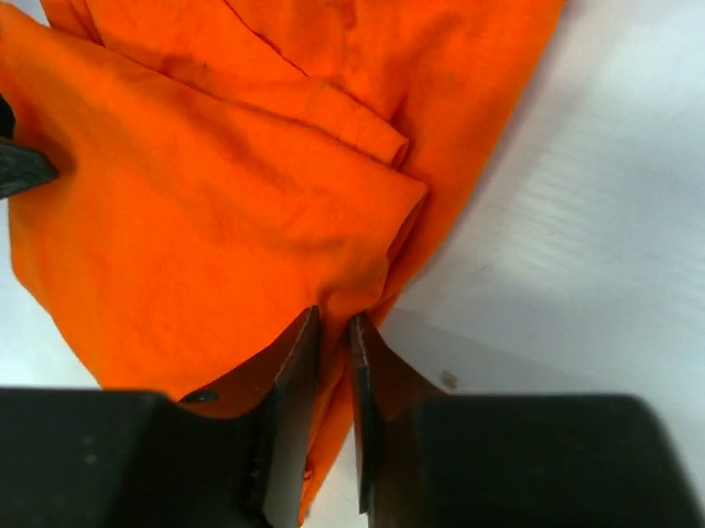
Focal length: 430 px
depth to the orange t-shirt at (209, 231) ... 0.162 metres
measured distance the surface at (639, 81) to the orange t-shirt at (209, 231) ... 0.140 metres
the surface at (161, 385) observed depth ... 0.181 metres
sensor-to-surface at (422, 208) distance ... 0.132 metres
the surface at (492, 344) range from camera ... 0.130 metres
